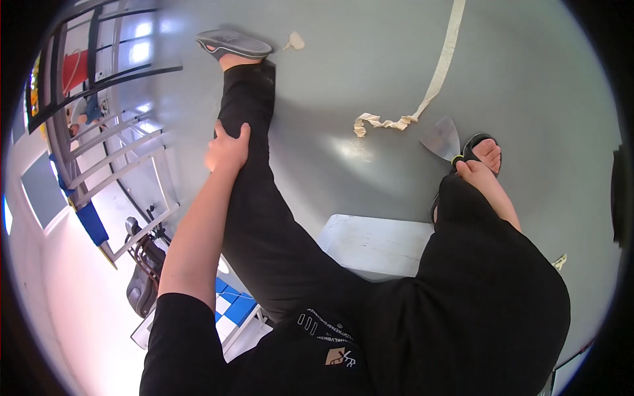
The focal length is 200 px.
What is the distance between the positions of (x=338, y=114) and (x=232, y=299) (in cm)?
175.1

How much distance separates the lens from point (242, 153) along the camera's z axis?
0.42 m

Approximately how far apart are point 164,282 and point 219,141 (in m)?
0.33

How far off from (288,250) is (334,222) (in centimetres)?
22.8

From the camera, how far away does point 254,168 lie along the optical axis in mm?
429

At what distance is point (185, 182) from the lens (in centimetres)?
109.4

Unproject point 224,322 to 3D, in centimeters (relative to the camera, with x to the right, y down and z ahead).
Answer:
(-75.9, 103.9, 128.5)

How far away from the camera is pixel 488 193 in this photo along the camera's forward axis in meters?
0.23

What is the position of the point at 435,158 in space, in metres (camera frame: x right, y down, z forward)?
(0.276, -0.086, 0.412)

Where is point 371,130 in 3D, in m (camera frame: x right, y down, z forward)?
(0.129, -0.156, 0.456)

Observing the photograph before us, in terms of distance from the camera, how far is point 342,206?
59.7cm

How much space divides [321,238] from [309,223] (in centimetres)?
11.3

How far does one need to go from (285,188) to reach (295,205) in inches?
2.61

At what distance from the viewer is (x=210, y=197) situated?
324 mm

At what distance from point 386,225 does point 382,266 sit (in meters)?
0.14

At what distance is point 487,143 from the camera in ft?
1.03

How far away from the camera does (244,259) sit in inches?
16.35

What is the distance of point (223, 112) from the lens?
1.488ft
